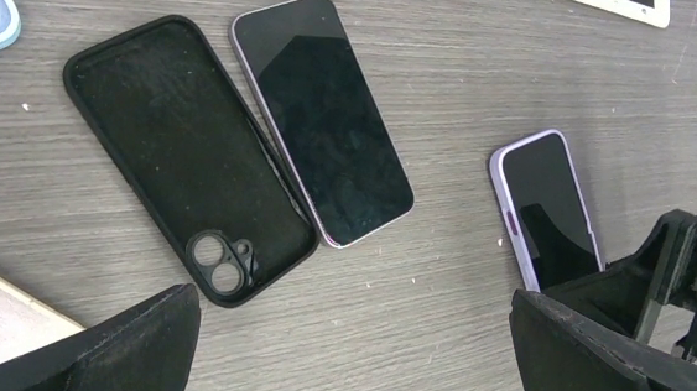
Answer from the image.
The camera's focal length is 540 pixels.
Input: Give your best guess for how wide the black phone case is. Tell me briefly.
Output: Somewhere near 7.6 cm.
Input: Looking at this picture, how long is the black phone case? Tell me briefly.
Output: close to 15.3 cm
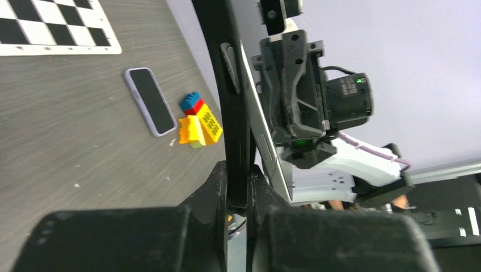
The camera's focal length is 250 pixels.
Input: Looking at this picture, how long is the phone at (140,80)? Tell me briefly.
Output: close to 15.3 cm
